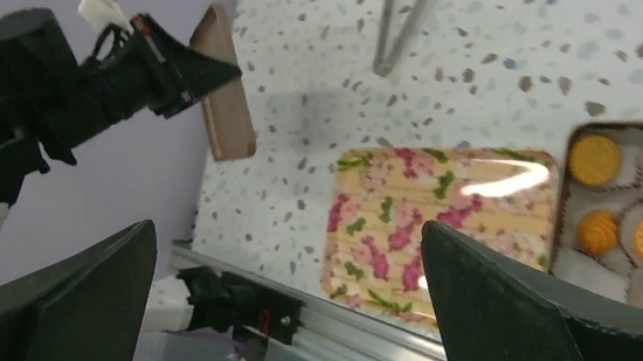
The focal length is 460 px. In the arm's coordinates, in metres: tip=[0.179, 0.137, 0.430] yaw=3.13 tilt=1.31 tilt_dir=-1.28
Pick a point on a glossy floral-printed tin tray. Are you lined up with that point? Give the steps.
Glossy floral-printed tin tray: at (497, 195)
Spot straight below the gripper: (622, 284)
Gap right in the picture ≈ -0.100 m
Gap up in the picture ≈ 0.101 m
Picture right, in the arm's axes = (cos(yaw), sin(yaw)) = (cos(3.13), sin(3.13)) = (-1.000, 0.012)
Picture up, in the arm's axes = (-sin(yaw), cos(yaw)) = (-0.012, -1.000)
Move = gap right * picture right + gap up * picture up = -0.100 * (-1.000, 0.012) + 0.101 * (-0.012, -1.000) = (0.099, -0.102) m
Goal = tip + move = (0.179, 0.137) + (0.099, -0.102) = (0.278, 0.035) m
Distance to move = sqrt(0.099^2 + (-0.102)^2) = 0.142 m
Lined up (within 0.02 m)? 0.142 >= 0.02, so no
